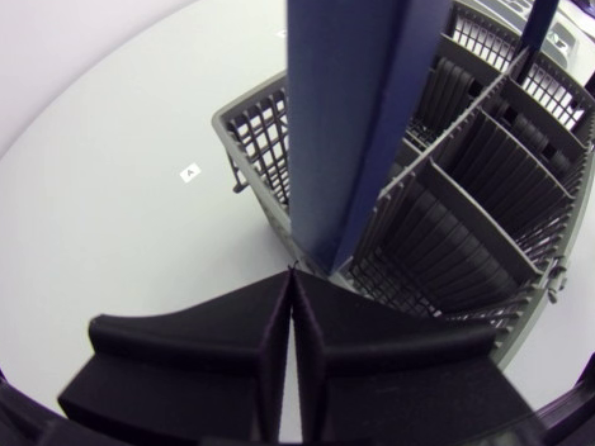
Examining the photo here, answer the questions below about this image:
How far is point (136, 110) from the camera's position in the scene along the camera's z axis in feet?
0.961

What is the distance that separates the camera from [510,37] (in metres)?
0.137

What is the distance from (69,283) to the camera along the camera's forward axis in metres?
0.216

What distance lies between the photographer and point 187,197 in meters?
0.239

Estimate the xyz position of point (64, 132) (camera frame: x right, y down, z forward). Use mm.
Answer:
(-342, -125, 303)

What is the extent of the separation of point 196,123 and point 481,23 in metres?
0.284

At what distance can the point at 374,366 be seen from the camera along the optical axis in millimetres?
39

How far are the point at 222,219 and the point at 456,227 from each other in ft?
0.566

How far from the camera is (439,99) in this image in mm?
179

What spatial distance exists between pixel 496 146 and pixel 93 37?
591 mm

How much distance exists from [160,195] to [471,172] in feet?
0.822

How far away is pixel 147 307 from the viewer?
0.204 meters

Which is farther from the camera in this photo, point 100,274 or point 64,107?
point 64,107

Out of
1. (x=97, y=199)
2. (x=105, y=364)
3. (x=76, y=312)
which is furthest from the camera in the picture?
(x=97, y=199)

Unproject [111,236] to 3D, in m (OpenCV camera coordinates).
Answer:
(-0.176, 0.016, 0.231)

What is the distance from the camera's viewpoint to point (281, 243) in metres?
0.216

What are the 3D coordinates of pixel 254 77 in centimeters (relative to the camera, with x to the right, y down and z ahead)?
(-4.8, -16.2, 29.1)

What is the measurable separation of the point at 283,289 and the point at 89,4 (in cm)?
55.2

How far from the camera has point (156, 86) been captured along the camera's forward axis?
1.007ft

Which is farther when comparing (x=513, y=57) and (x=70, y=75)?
(x=70, y=75)

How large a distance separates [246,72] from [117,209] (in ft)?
0.681

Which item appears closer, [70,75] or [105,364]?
[105,364]

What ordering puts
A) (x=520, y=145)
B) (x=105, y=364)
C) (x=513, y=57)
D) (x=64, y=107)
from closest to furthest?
(x=105, y=364) < (x=520, y=145) < (x=513, y=57) < (x=64, y=107)
